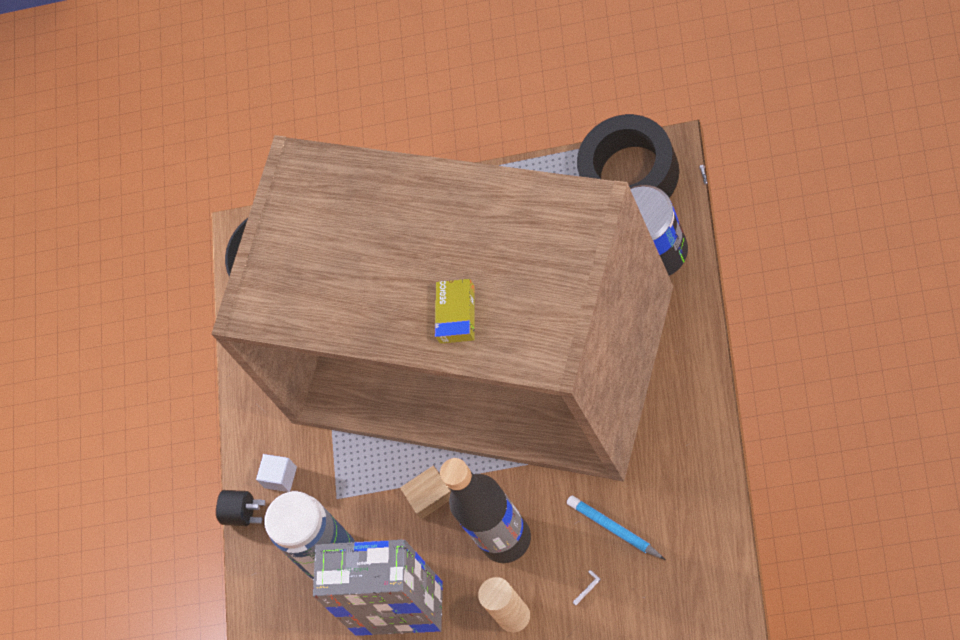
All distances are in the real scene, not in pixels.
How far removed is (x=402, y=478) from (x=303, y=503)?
0.178 m

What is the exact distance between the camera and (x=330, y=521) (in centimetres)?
271.1

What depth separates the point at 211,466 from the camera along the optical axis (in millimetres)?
3771

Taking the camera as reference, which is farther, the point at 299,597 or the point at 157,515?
the point at 157,515

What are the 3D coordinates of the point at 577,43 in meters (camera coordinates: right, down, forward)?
(0.157, -0.446, 3.904)

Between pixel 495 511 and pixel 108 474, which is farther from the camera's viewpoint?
pixel 108 474

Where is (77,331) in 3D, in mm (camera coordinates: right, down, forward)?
(-653, 19, 3928)

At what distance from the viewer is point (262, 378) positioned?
2.757m

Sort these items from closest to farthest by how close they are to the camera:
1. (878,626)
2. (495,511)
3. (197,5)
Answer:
(495,511), (878,626), (197,5)

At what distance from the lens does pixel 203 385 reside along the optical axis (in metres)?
3.831

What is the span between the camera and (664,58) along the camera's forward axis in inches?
151.71

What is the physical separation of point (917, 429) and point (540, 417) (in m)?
0.906

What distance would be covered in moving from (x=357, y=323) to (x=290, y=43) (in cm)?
152.3

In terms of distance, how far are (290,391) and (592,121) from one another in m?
1.152

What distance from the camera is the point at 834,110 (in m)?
3.742

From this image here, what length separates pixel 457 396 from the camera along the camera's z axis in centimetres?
283.8

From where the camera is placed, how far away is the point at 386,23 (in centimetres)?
401.1
